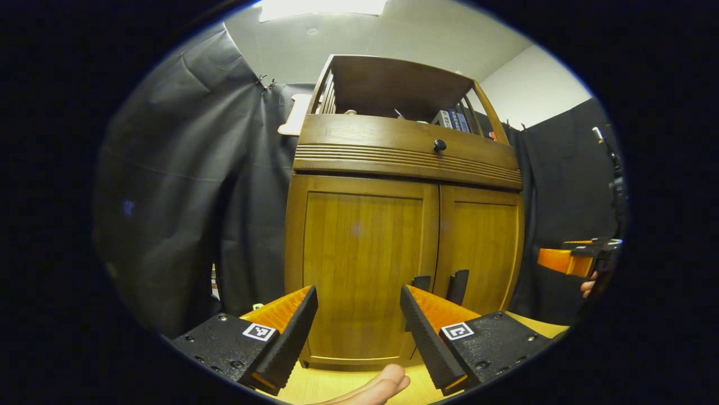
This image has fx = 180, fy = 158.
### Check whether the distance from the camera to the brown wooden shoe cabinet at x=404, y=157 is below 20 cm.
no

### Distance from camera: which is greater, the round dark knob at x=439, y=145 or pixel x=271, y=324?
the round dark knob at x=439, y=145

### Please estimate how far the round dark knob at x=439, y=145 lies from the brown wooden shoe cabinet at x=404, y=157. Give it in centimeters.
7.9 cm

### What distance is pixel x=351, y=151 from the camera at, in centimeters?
31.1 cm

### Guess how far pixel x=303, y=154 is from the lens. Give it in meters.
0.305 m

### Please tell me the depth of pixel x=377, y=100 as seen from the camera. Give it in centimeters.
65.8 cm

